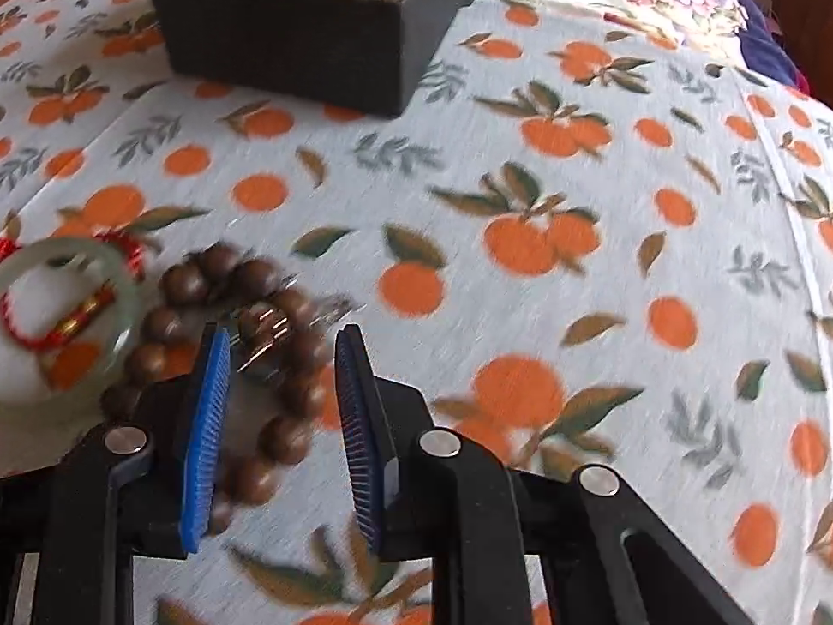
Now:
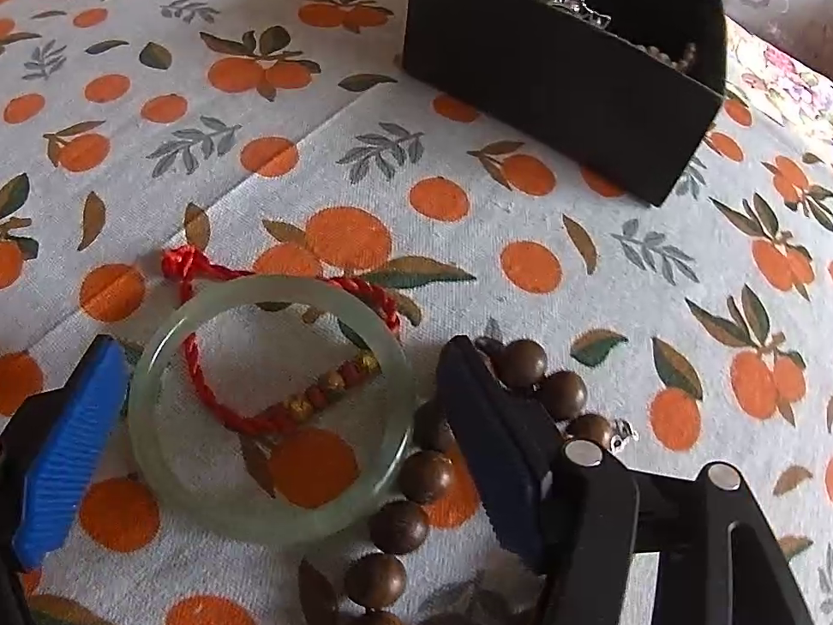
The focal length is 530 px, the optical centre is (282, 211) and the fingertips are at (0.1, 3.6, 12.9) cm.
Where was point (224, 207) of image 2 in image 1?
[30, 207]
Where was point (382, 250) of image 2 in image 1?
[137, 209]
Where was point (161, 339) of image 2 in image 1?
out of view
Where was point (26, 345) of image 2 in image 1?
out of view
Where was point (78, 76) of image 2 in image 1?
out of view
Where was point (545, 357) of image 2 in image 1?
[239, 255]
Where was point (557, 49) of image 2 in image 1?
[276, 16]
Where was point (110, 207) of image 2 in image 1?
out of view
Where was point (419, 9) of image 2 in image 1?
[165, 22]
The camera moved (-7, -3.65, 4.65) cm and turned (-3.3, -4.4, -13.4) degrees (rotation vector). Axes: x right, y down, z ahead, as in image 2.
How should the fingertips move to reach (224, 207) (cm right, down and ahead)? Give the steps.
Match in image 1: (30, 207)
Lens distortion: too large to triangulate
Depth by eye ≈ 17.5 cm
Right of the camera = (x - centre x) * depth / focal length = (224 - 282) * 17.5 / 530 = -1.9 cm
Down from the camera = (y - centre y) * depth / focal length = (207 - 211) * 17.5 / 530 = -0.1 cm
Offset = (right, down, depth) - fingertips = (-1.9, -0.1, 17.5) - (0.1, 3.6, 12.9) = (-2.0, -3.7, 4.6) cm
Between the fingers? no
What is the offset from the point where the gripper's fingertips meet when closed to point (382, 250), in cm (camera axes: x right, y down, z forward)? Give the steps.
Match in image 1: (137, 209)
Lens distortion: small
With the camera's turn undone = (137, 209) rotated by (3.3, 4.4, 13.4) degrees = (187, 151)
Shift in x = 187 - 382 = -195 px
Pixels from centre = 187 - 282 = -95 px
Depth = (focal length * move right - pixels from centre * move ahead) / shift = (530 * (-7) - (-95) * 4.65) / (-195) = (-3710 - (-441.75)) / (-195) = -3268.25 / (-195) = 16.8 cm
Right of the camera = (x - centre x) * depth / focal length = (382 - 282) * 16.8 / 530 = 3.2 cm
Down from the camera = (y - centre y) * depth / focal length = (250 - 211) * 16.8 / 530 = 1.2 cm
Offset = (right, down, depth) - fingertips = (3.2, 1.2, 16.8) - (0.1, 3.6, 12.9) = (3.1, -2.4, 3.9) cm
Between the fingers? no
